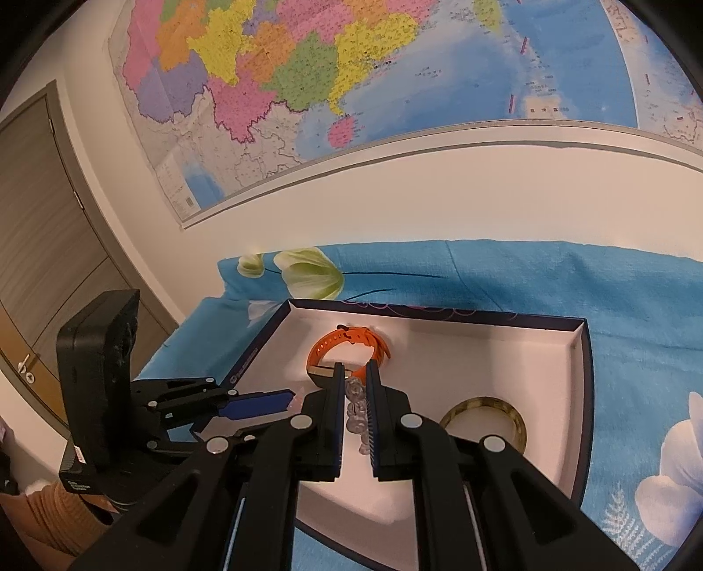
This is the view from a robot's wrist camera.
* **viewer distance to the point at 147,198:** 21.2 in.
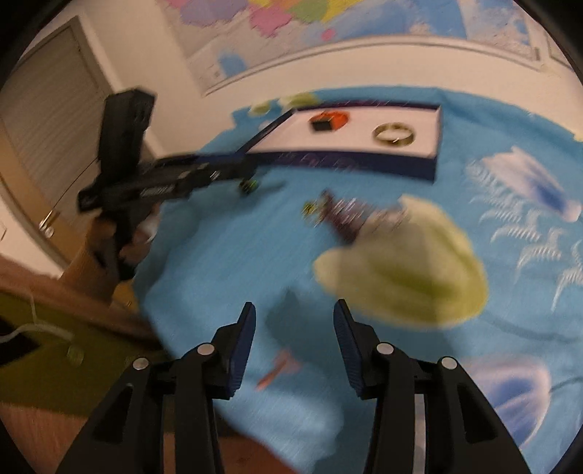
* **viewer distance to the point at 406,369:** 2.4 in.
